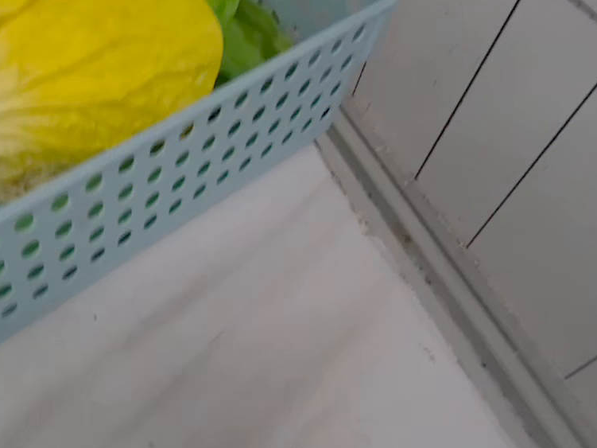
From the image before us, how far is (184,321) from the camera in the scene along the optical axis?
0.783 feet

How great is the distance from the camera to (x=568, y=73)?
1.077 ft

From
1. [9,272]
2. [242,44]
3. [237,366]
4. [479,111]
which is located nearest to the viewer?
[9,272]

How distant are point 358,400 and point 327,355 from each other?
21 mm

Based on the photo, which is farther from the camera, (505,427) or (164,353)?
(505,427)

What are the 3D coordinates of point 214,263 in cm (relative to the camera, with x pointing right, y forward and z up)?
(-4.2, 26.1, -1.8)

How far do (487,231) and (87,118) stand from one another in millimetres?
267

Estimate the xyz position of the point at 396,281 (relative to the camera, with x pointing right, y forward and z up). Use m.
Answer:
(0.042, 0.283, -0.026)

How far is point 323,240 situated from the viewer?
286mm

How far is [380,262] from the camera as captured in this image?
288 millimetres

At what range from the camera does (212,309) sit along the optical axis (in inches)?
9.70

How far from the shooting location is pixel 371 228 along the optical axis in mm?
299

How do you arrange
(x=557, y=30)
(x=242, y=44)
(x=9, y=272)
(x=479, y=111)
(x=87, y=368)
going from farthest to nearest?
(x=479, y=111)
(x=557, y=30)
(x=242, y=44)
(x=87, y=368)
(x=9, y=272)

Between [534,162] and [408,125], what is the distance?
0.094 m

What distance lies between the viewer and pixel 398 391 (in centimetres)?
24.9

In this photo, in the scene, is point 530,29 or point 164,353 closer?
point 164,353

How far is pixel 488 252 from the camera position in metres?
0.388

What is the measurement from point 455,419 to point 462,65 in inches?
8.38

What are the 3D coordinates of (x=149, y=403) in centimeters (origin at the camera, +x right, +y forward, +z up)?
(-6.2, 21.3, -7.0)

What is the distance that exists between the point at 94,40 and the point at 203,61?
0.046 metres

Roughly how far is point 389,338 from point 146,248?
11.8 centimetres

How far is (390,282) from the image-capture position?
0.282 metres

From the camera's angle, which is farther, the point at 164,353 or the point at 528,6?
the point at 528,6
